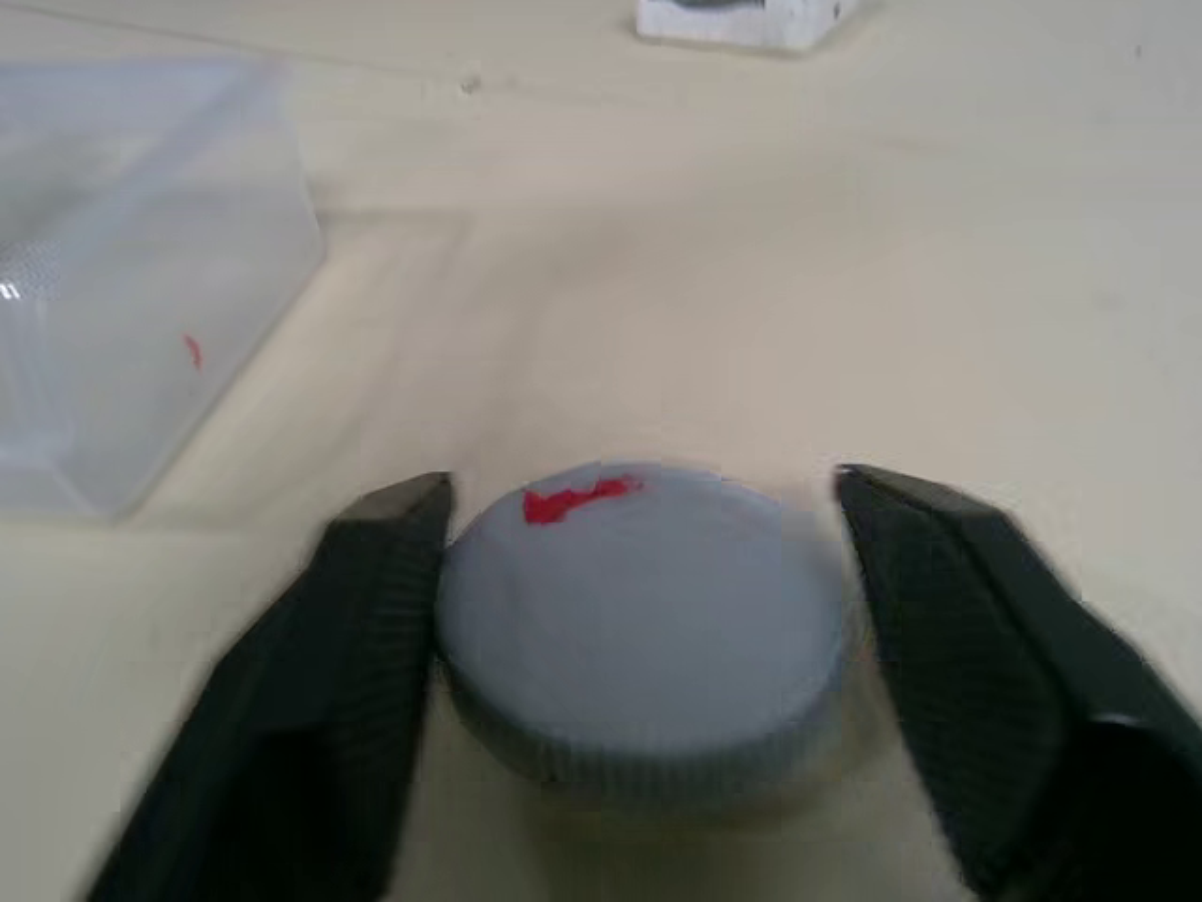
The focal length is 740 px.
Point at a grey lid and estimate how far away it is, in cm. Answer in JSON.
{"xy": [639, 630], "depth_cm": 8.1}
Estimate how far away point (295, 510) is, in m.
0.14
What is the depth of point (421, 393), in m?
0.16
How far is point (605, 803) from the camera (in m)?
0.07
